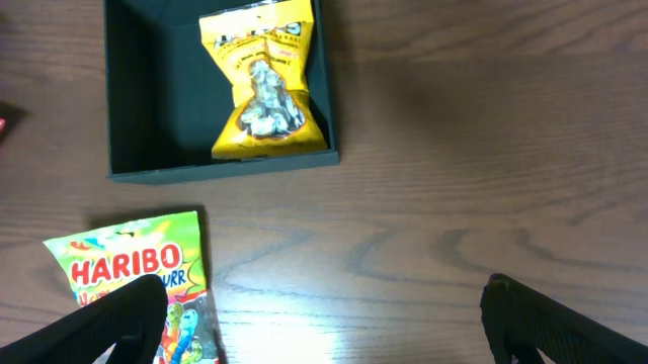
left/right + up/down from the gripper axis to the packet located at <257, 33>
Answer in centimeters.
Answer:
left 6 centimeters, up 7 centimeters
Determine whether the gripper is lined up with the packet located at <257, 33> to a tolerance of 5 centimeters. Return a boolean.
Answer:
false
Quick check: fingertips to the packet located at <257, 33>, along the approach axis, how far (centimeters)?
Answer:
about 28 centimeters
